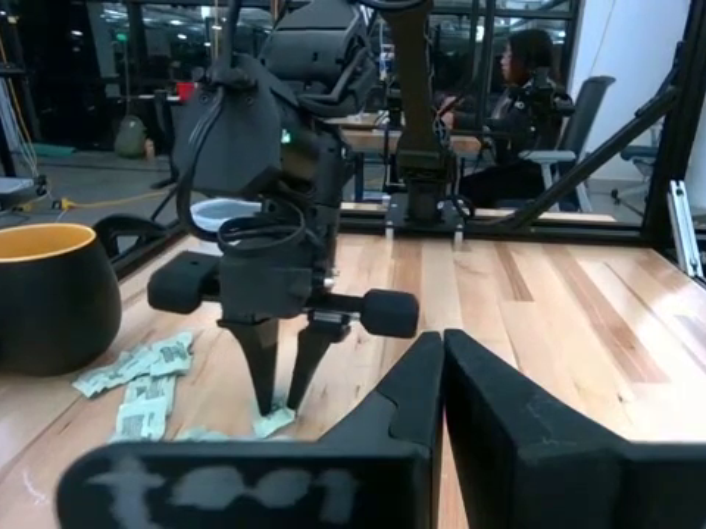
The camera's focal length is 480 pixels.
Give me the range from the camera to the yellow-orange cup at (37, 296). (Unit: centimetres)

37.9

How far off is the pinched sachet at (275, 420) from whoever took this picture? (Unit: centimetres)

35.7

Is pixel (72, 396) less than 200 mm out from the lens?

No

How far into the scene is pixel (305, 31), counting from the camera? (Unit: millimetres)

338

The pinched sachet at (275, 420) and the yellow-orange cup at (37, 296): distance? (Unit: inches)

7.9

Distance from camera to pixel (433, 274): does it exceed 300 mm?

Yes

